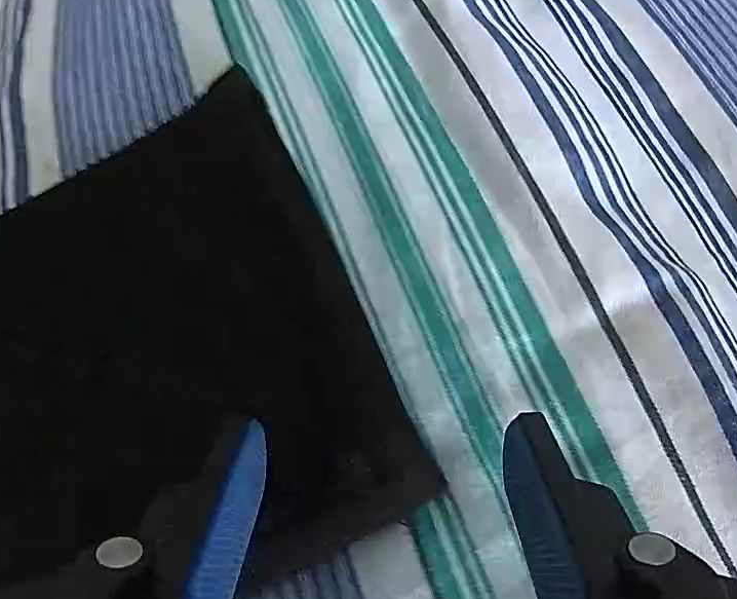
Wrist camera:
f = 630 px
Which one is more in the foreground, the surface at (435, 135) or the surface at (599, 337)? the surface at (599, 337)
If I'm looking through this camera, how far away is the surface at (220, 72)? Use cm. around 18cm
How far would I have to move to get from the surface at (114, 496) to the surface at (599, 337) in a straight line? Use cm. around 12cm
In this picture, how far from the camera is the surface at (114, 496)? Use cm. around 14cm
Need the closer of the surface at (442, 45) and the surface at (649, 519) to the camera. the surface at (649, 519)
